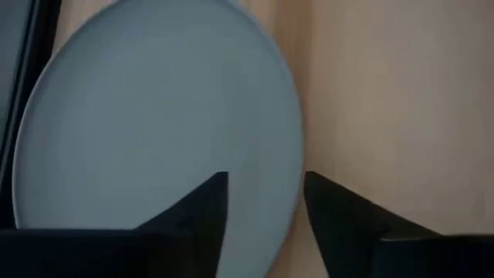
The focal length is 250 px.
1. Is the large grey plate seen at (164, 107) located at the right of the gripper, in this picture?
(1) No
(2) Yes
(1)
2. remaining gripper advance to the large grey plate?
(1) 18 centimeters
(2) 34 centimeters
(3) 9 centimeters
(3)
